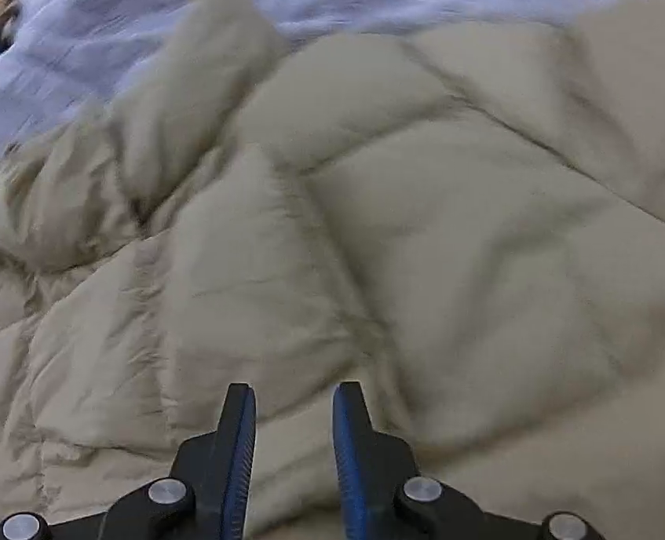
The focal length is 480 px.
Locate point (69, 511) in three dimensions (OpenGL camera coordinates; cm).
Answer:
(-12.4, -11.6, -18.7)

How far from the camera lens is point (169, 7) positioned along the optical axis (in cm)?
43.5

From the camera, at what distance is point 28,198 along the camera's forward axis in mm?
246

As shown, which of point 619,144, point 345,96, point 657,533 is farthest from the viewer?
point 345,96

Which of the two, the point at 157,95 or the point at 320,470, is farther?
the point at 157,95

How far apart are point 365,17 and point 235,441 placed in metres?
0.314

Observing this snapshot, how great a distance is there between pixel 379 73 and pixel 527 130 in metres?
0.076

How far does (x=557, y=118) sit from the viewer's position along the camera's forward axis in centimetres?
19.1

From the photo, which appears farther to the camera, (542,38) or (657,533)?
(542,38)

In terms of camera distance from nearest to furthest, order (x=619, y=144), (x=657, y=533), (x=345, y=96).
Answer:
(x=657, y=533) < (x=619, y=144) < (x=345, y=96)

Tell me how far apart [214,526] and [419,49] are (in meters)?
0.237

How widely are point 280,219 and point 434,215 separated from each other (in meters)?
0.063

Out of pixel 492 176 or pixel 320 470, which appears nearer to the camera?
pixel 320 470

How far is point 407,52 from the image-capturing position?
0.231 metres

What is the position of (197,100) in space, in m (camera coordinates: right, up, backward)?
(-0.070, 0.090, -0.237)

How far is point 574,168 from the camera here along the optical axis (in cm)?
18.3

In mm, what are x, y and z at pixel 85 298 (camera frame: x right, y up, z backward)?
(-125, -14, -224)

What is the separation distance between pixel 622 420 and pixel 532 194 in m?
0.096

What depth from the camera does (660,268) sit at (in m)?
0.154

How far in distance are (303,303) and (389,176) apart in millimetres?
70

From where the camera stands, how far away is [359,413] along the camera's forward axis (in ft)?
0.341

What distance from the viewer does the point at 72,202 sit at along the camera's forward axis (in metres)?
0.243

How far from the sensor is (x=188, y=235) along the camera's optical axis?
0.660 ft
